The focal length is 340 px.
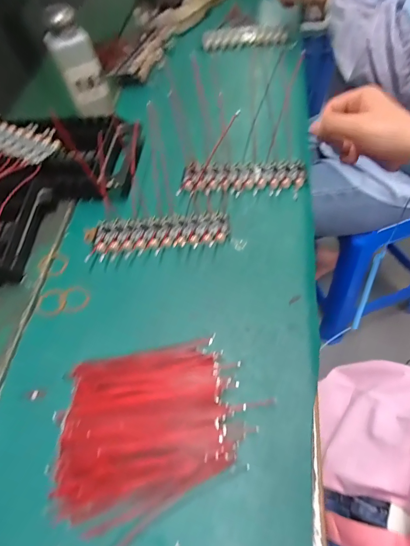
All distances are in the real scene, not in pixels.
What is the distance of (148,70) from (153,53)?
0.110 ft

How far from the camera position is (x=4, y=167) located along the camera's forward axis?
0.49 metres

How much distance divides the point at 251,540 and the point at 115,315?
24.9 cm

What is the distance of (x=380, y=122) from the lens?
0.34m

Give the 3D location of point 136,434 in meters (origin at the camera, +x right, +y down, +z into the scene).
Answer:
(-0.057, 0.139, 0.272)

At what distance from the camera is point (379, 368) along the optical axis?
410mm

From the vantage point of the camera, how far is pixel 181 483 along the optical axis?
0.825 ft

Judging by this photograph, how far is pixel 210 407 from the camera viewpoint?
0.909 ft

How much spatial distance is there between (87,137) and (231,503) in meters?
0.51

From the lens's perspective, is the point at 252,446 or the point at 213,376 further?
the point at 213,376

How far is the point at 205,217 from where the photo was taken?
1.432 ft

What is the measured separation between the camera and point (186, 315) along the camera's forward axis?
1.189 feet

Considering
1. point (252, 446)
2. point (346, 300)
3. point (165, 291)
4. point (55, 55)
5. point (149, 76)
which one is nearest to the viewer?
point (252, 446)

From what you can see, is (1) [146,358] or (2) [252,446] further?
(1) [146,358]

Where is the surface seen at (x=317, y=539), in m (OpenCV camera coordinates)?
(0.084, 0.200, 0.218)

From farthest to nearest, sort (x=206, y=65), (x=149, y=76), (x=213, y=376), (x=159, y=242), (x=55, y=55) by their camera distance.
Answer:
1. (x=206, y=65)
2. (x=149, y=76)
3. (x=55, y=55)
4. (x=159, y=242)
5. (x=213, y=376)

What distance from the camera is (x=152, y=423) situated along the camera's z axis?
0.28 meters

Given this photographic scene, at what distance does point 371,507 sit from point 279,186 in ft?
1.27

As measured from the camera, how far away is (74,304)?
0.38 meters

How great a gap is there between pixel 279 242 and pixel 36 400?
1.001ft

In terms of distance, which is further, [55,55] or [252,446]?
[55,55]

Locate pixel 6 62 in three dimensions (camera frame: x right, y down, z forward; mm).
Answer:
(-436, -455, 885)

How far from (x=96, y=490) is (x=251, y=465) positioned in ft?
0.41
